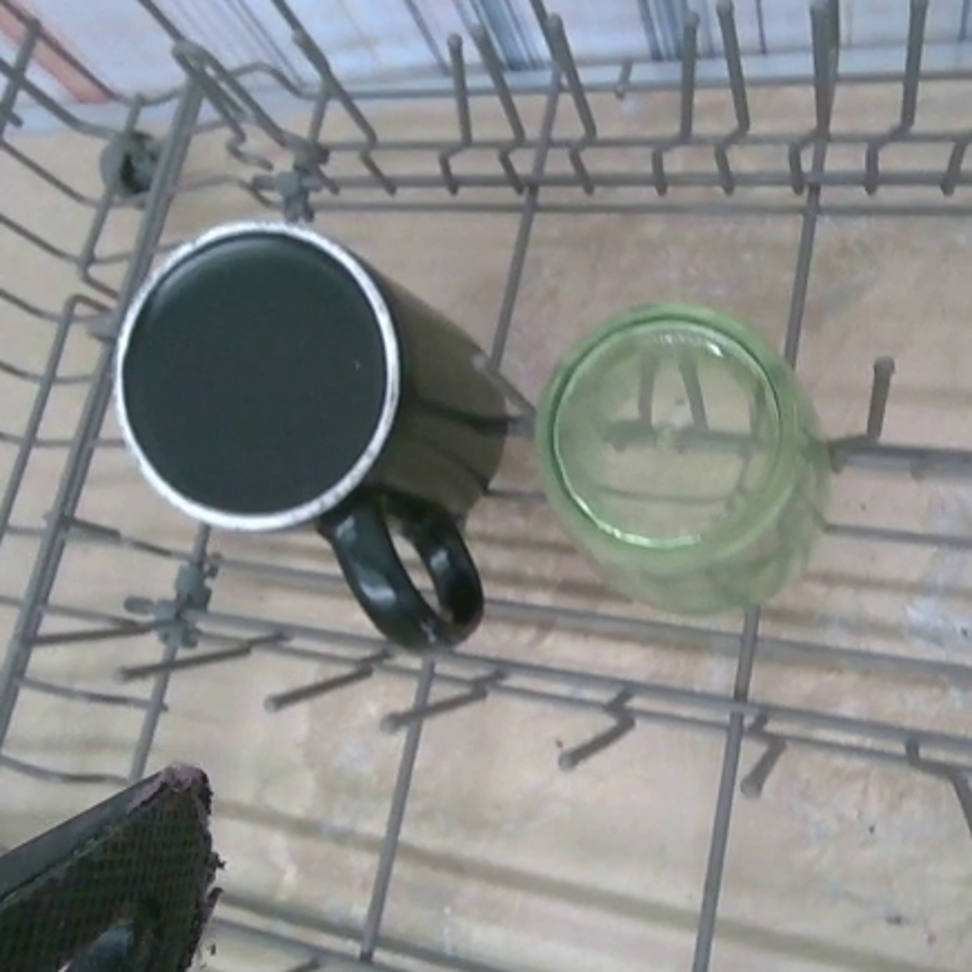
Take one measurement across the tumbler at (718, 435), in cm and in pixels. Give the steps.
Real span ≈ 6.2 cm
Edge pixels: (579, 544), (795, 376)
Span in the image = √((795 - 579)² + (544 - 376)²) = 274 px
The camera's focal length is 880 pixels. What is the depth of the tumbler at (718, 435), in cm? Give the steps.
Depth = focal length · real span / span in the image = 880 · 6.2 / 274 = 19.9 cm
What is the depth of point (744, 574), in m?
0.220
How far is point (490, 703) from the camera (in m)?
0.332
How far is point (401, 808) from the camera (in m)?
0.299
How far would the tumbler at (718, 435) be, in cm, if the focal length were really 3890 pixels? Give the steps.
Depth = focal length · real span / span in the image = 3890 · 6.2 / 274 = 88.0 cm
